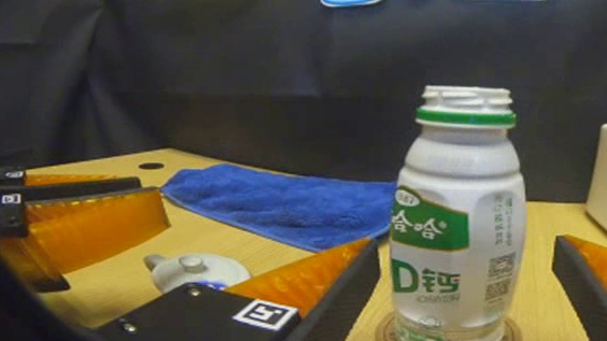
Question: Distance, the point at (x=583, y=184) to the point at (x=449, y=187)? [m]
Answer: Roughly 0.386m.

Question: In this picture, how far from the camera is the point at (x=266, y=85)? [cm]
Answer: The point at (x=266, y=85) sits about 56.9cm away.

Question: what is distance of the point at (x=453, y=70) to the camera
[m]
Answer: 0.381m, roughly.

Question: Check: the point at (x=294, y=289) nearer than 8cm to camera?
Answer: No.

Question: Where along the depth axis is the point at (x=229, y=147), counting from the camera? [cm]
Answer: Close to 68.7cm.

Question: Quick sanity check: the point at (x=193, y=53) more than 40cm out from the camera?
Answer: Yes.

